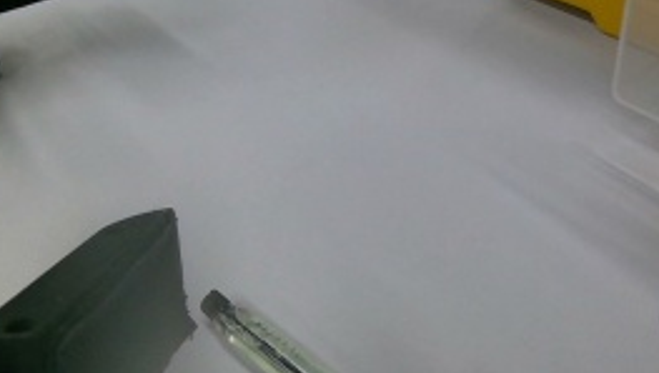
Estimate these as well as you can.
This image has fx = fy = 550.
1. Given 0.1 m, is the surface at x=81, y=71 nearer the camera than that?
No
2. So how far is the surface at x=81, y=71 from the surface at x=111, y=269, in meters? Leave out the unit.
0.288
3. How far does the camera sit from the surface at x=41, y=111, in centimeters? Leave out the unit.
30.0
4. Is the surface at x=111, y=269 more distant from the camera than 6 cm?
Yes
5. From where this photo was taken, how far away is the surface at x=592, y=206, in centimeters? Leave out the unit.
18.2
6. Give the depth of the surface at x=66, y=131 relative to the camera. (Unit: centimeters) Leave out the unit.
27.9
